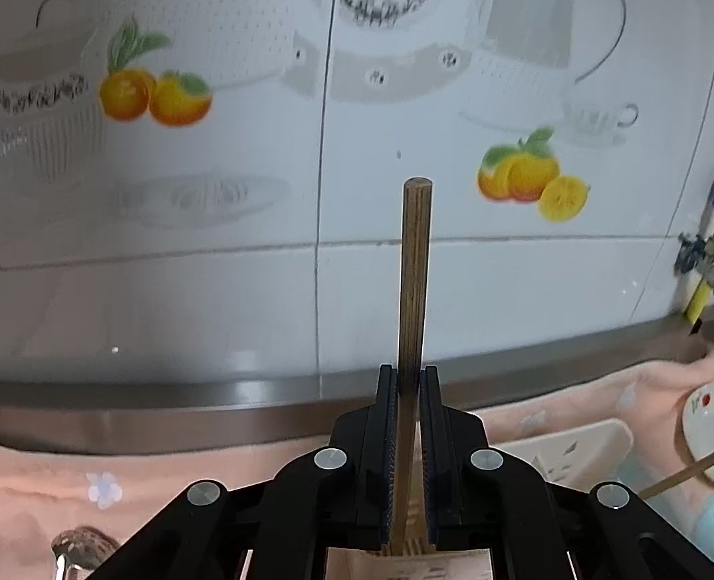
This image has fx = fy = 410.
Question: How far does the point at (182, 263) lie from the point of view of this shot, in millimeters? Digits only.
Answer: 237

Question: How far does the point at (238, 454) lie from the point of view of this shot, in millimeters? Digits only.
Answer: 293

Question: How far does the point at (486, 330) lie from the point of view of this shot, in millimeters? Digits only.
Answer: 324

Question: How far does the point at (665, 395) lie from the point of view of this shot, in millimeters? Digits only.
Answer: 395

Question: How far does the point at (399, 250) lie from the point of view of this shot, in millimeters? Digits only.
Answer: 264

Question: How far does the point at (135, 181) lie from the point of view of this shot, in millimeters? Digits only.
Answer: 202

